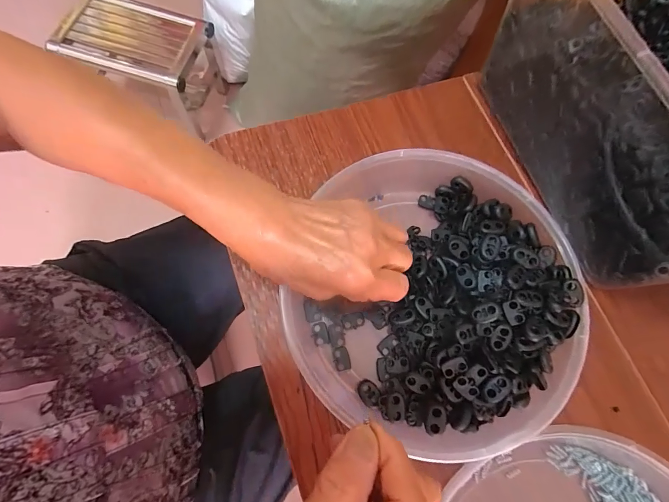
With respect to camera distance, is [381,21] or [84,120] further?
[381,21]

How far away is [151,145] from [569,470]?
14.62 inches

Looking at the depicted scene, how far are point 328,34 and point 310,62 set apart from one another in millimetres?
70

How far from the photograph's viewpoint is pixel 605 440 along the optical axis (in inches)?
9.46

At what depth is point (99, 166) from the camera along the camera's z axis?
23.7cm

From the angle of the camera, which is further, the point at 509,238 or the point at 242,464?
the point at 242,464

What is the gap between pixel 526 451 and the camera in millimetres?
264

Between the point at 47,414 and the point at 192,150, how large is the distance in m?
0.179

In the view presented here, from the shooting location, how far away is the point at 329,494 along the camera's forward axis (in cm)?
15.7

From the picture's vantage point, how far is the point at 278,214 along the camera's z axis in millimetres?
216

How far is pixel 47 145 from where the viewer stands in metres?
0.235

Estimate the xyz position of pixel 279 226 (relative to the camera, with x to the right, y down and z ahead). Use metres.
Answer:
(-0.034, -0.015, 0.215)

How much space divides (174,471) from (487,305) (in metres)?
0.276

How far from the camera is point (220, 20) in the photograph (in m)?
0.814

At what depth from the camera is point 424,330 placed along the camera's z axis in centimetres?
27.8

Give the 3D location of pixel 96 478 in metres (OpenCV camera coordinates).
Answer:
(-0.147, 0.140, 0.216)

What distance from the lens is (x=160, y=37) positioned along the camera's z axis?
767mm

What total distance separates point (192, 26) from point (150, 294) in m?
0.689

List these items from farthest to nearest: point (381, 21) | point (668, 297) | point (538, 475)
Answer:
point (381, 21) > point (668, 297) > point (538, 475)

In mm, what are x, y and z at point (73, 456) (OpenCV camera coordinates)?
(-156, 123, 210)

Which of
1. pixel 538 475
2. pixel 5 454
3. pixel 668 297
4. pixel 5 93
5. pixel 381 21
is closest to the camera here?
pixel 5 454

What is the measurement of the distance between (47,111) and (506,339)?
340 millimetres

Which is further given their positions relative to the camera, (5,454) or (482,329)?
(482,329)
